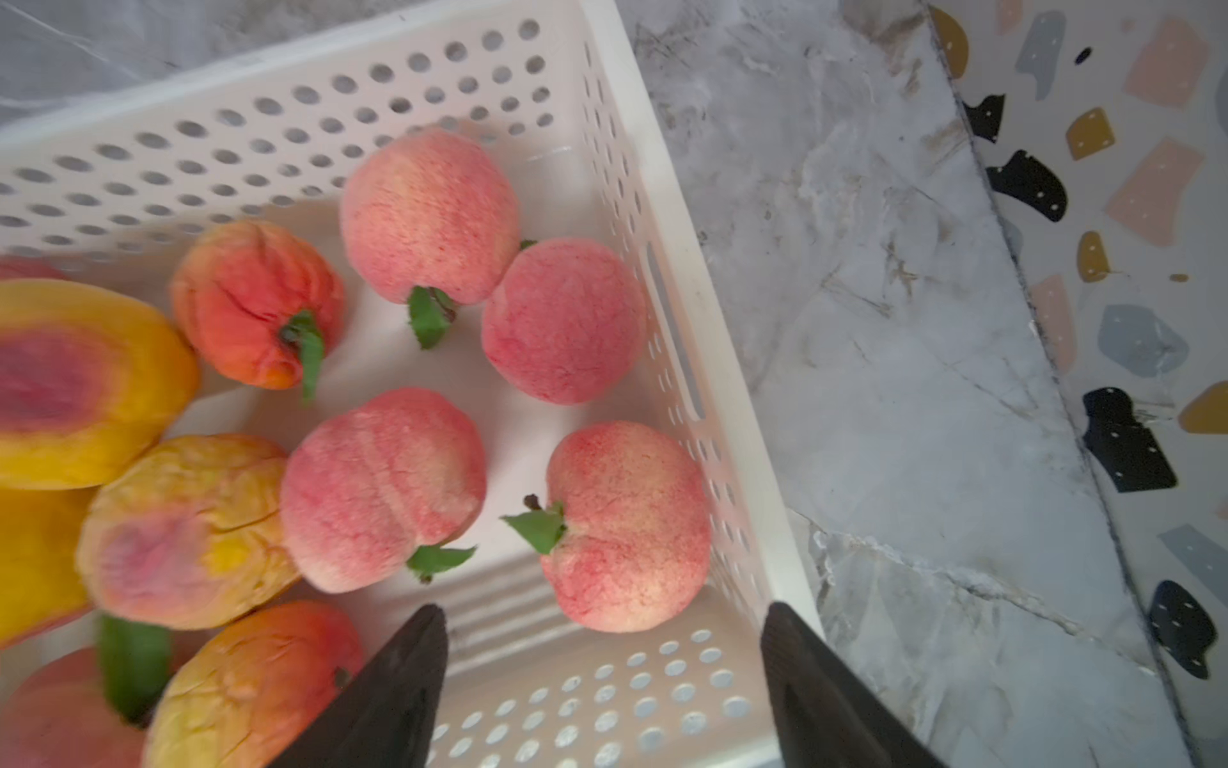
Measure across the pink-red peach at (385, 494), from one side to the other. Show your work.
True span ~ 5.4 cm
Edges: (345, 413), (414, 551)
Apparent span = sqrt((414 - 345)**2 + (551 - 413)**2) = 154 px
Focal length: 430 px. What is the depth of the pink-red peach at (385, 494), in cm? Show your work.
Depth = focal length * true span / apparent span = 430 * 5.4 / 154 = 15.1 cm
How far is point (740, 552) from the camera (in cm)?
15.7
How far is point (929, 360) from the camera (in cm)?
22.6
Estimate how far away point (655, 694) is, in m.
0.162
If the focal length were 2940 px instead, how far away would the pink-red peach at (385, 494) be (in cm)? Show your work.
Depth = focal length * true span / apparent span = 2940 * 5.4 / 154 = 103.1 cm
